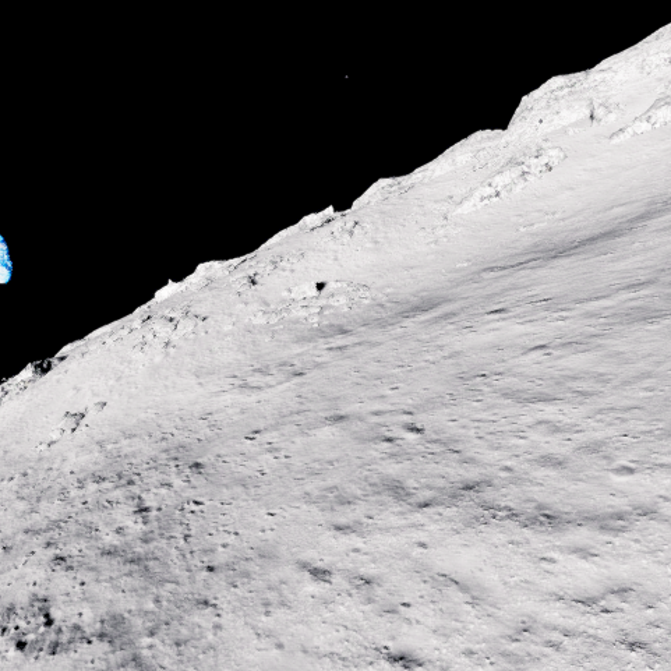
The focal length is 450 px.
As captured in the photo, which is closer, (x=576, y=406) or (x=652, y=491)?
(x=652, y=491)

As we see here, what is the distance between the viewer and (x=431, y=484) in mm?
12340

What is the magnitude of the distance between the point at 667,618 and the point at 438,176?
192 feet

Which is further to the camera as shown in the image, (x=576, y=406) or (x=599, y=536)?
(x=576, y=406)

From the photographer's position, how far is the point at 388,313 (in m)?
31.3

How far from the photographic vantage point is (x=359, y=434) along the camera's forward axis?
16345mm

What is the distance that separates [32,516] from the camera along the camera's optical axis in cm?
2145

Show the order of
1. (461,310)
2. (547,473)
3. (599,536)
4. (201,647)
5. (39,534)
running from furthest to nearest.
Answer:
1. (461,310)
2. (39,534)
3. (547,473)
4. (201,647)
5. (599,536)

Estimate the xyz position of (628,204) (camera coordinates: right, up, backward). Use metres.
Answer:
(21.26, 9.37, -32.70)

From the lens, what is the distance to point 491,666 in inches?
288

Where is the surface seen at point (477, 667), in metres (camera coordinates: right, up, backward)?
(2.53, -5.91, -7.39)

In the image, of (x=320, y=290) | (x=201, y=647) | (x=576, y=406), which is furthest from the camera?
(x=320, y=290)

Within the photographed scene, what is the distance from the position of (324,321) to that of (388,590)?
25919 millimetres

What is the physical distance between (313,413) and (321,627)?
10.8 meters

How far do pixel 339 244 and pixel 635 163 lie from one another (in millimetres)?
27500

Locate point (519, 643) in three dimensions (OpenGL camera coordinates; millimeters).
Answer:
(3317, -5558, -7499)

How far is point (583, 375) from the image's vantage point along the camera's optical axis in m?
14.3

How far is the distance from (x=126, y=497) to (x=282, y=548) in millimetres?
10200

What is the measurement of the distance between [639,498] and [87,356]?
51.6m

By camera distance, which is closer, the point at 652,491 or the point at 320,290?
the point at 652,491

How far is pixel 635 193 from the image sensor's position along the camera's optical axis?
112 feet

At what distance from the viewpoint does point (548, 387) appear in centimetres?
1446

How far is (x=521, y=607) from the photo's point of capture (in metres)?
8.11
